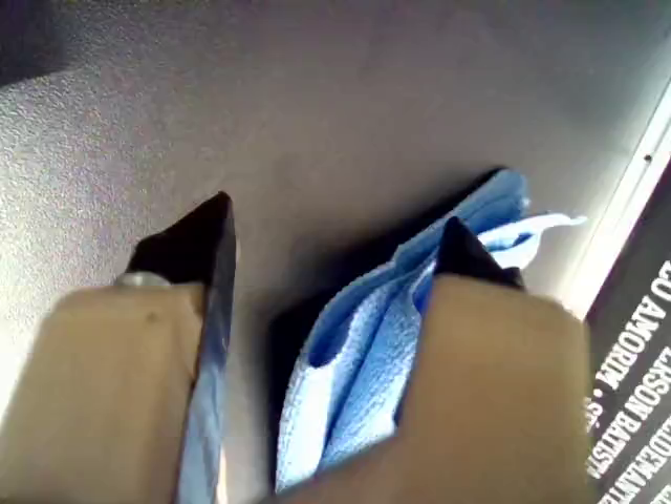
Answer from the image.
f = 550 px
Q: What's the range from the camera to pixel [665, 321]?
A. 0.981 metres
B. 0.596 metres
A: B. 0.596 metres
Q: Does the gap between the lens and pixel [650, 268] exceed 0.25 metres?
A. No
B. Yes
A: B. Yes
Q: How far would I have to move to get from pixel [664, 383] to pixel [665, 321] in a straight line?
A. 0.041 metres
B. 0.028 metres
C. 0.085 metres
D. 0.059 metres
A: C. 0.085 metres
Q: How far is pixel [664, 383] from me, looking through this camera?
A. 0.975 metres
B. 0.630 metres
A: B. 0.630 metres
